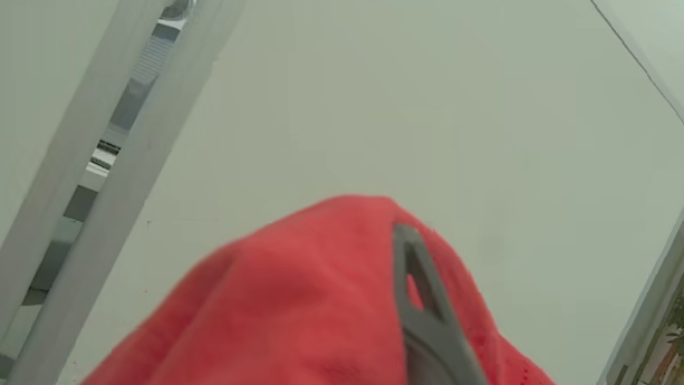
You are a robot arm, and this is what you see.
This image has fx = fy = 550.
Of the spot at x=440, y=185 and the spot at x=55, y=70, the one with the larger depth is the spot at x=440, y=185.
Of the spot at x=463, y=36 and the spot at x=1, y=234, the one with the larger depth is the spot at x=463, y=36.
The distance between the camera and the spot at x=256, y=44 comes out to 51 centimetres.
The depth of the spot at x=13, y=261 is 47 centimetres.
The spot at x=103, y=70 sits 46 centimetres from the camera.
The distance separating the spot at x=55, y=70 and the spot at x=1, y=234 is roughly 14 centimetres.
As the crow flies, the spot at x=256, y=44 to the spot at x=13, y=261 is 28 centimetres.
